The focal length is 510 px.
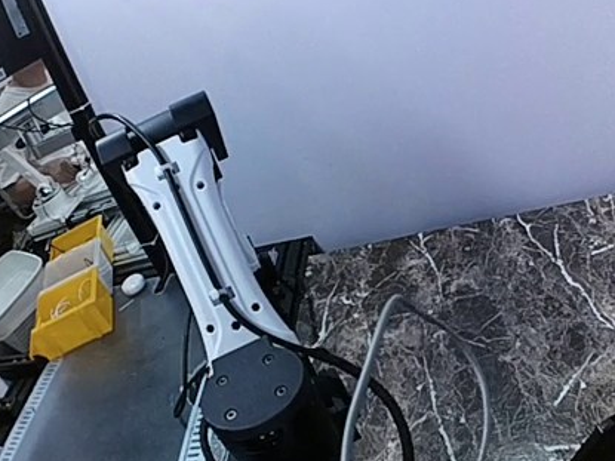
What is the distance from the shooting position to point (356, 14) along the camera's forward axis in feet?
2.20

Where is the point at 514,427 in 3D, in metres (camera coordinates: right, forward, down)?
(0.214, 0.470, 0.204)

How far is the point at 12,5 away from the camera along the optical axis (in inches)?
30.86

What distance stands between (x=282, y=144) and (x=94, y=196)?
85.6 centimetres

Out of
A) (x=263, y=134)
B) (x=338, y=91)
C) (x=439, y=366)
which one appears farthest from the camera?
(x=263, y=134)

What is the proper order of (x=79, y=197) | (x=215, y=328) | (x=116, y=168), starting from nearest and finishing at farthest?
1. (x=215, y=328)
2. (x=116, y=168)
3. (x=79, y=197)

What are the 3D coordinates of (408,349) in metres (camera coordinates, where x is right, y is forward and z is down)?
(0.125, 0.614, 0.148)

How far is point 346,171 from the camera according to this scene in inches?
32.23

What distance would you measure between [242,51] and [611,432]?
0.67 m

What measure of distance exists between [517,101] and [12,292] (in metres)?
1.34

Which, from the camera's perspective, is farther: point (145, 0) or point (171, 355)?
point (171, 355)

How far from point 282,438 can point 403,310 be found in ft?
1.56

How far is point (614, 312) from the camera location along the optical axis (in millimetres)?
538

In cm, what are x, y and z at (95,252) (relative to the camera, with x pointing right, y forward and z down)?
(-43.0, 97.0, 4.2)

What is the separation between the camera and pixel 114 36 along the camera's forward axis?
2.368 feet

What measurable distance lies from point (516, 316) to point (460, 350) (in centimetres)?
8.8

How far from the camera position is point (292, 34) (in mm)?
700

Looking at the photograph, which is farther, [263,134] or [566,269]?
[263,134]

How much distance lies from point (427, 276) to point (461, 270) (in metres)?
0.05

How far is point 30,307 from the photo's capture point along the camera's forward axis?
128.6cm

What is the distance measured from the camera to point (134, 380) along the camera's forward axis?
0.73 meters

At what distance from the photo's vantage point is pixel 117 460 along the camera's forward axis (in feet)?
1.99

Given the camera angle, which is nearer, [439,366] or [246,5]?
[439,366]
